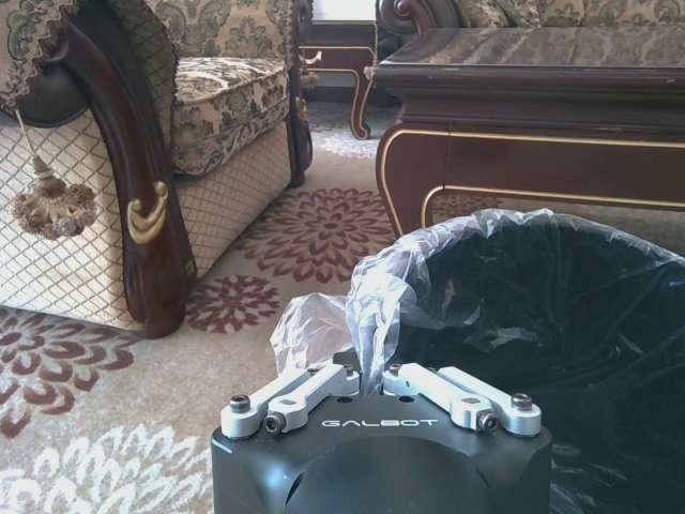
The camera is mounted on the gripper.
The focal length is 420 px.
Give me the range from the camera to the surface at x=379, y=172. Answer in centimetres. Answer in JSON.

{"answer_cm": 72.1}

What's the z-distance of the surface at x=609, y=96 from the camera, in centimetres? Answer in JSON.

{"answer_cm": 55.3}

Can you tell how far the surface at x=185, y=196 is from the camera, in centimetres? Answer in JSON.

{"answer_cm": 84.3}

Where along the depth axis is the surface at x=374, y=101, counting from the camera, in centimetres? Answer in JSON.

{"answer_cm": 208.2}

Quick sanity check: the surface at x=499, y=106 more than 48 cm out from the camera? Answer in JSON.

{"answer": true}

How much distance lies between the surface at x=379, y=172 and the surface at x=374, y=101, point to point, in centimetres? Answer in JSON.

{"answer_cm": 151.1}

